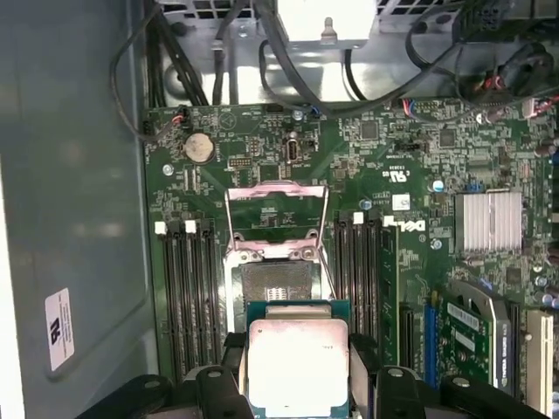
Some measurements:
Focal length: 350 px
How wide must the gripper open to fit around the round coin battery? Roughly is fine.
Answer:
~22 millimeters
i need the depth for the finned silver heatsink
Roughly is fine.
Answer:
~250 millimeters
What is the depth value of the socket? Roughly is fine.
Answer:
~254 millimeters
